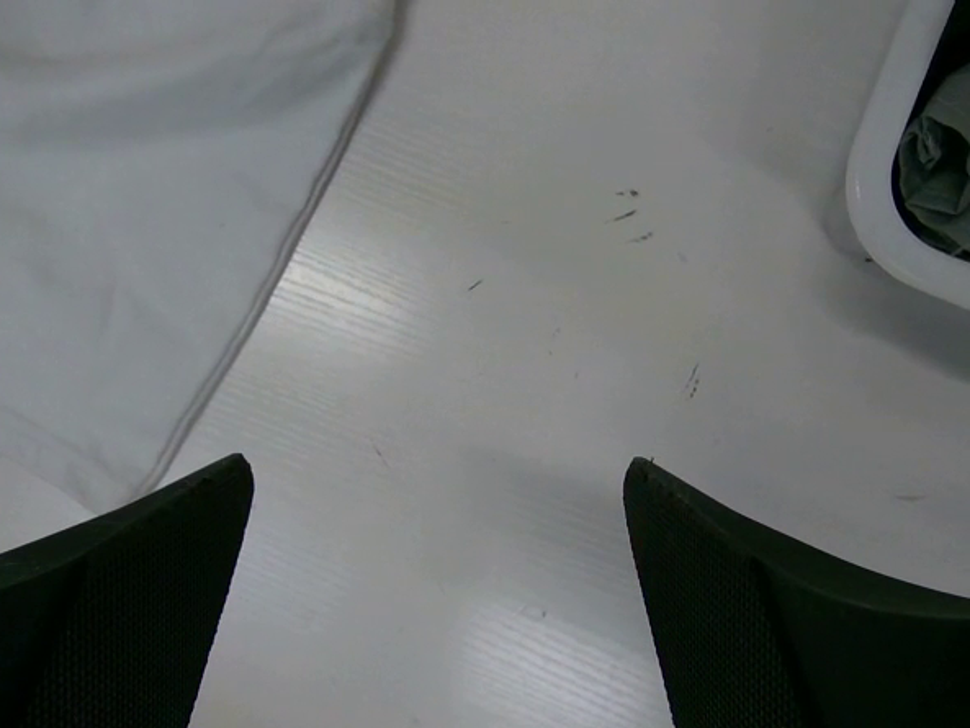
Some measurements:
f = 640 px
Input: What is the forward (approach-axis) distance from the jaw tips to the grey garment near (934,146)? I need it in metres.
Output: 0.127 m from the fingertips.
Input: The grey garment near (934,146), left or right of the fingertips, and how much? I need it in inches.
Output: My estimate is 6.7 in to the right.
